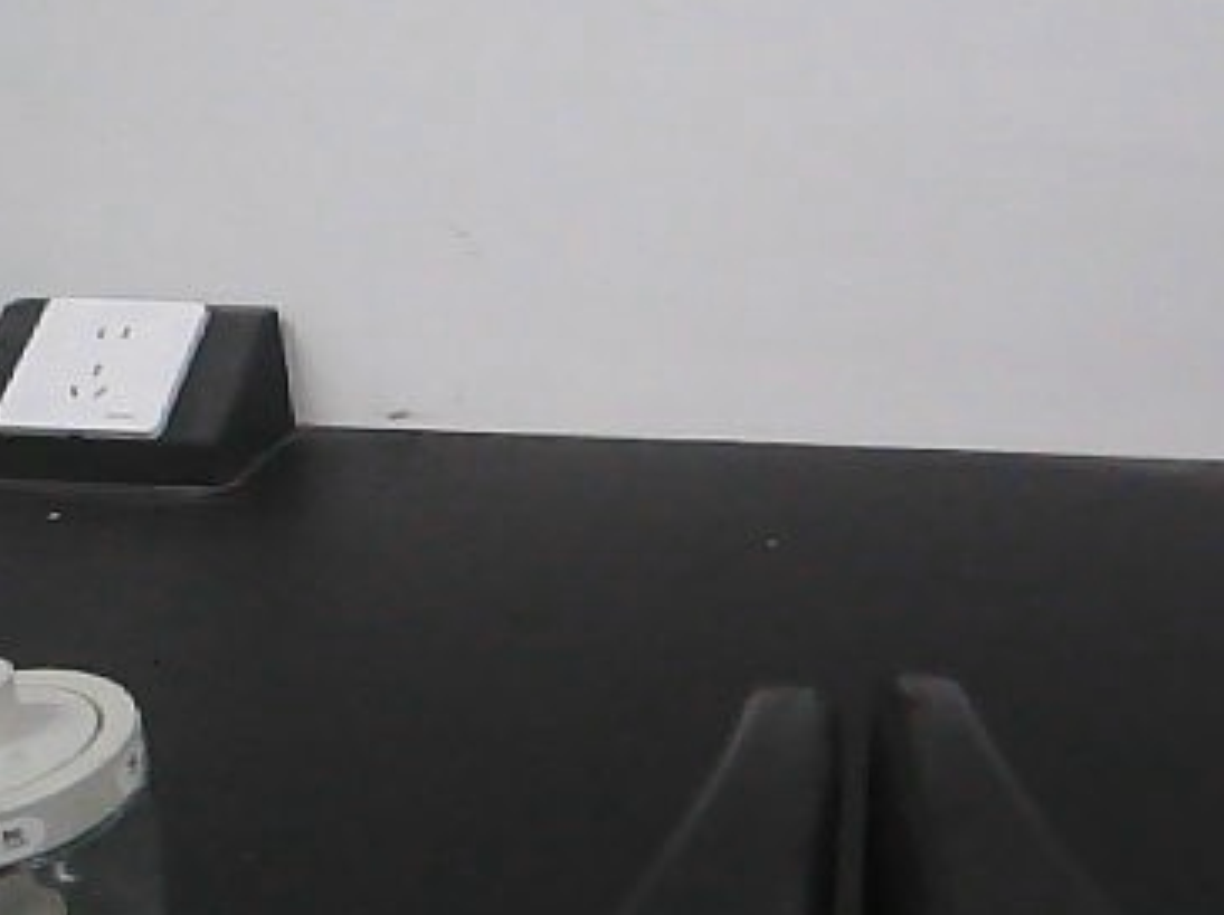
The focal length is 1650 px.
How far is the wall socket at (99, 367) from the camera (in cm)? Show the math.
Physical span ≈ 8.7 cm
Opposite edges: (17, 364), (185, 371)
Span in pixels = √((185 − 17)² + (371 − 364)²) = 168 px
Depth = focal length × physical span / span in pixels = 1650 × 8.7 / 168 = 85.4 cm
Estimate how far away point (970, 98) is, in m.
0.831
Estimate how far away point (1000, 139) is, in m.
0.838
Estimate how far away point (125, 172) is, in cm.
87.6
